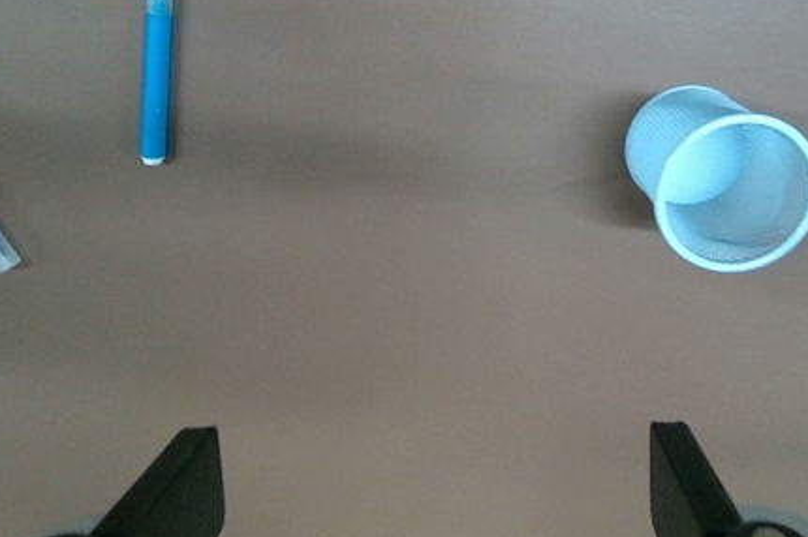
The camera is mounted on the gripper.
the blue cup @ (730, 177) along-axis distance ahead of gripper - 12.5in
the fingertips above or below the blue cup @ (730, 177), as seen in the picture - below
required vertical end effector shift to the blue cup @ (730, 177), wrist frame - up 0.8in
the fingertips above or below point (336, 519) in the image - above
